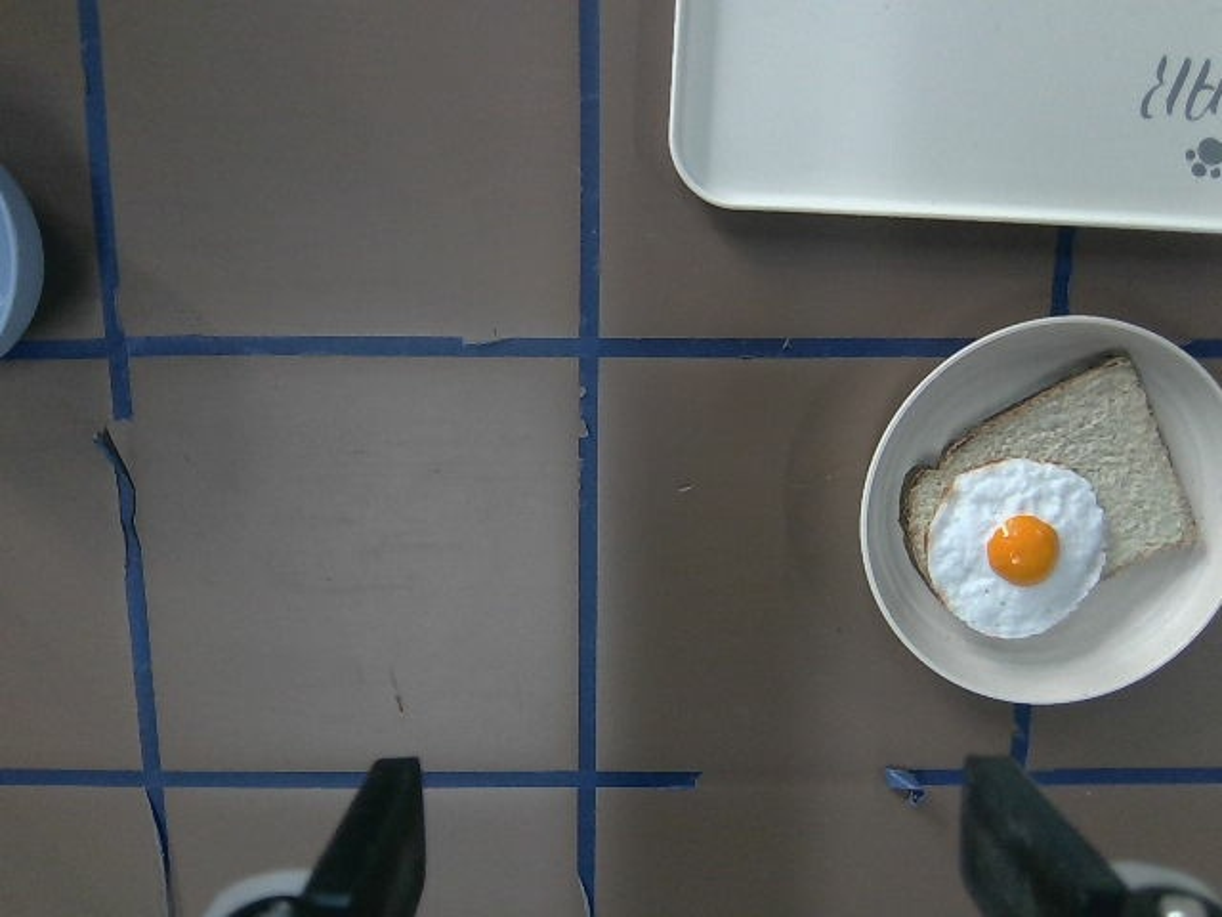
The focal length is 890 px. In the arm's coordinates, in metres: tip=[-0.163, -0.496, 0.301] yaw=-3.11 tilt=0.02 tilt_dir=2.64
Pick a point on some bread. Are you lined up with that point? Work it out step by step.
Bread: at (1089, 425)
Spot straight below the gripper: (634, 499)
Error right in the image ≈ 0.228 m
Error up in the image ≈ 0.036 m
Image right, in the arm's axes = (cos(yaw), sin(yaw)) = (cos(-3.11), sin(-3.11)) = (-1.000, -0.032)
Image up, in the arm's axes = (-sin(yaw), cos(yaw)) = (0.032, -1.000)
Move = error right * image right + error up * image up = 0.228 * (-1.000, -0.032) + 0.036 * (0.032, -1.000) = (-0.227, -0.043) m
New position = tip + move = (-0.163, -0.496) + (-0.227, -0.043) = (-0.390, -0.539) m
Distance to move = sqrt((-0.227)^2 + (-0.043)^2) = 0.231 m
Lined up (within 0.02 m)? 0.231 >= 0.02, so no
